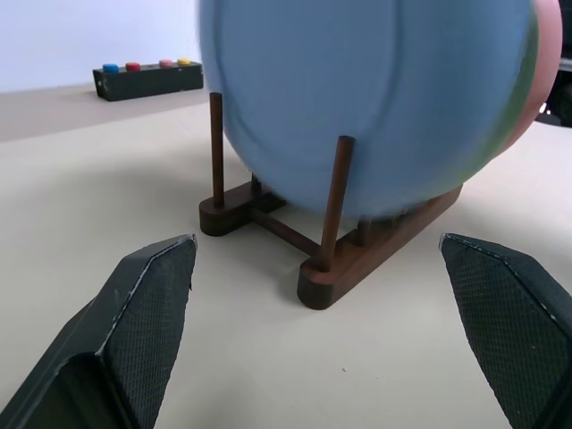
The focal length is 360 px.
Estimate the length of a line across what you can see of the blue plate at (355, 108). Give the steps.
True size ≈ 15.5 cm
Edges: (224, 108), (505, 108)
Size in pixels = 505 − 224 = 281 px
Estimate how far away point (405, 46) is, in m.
0.141
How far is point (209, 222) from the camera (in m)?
0.248
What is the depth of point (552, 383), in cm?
6.1
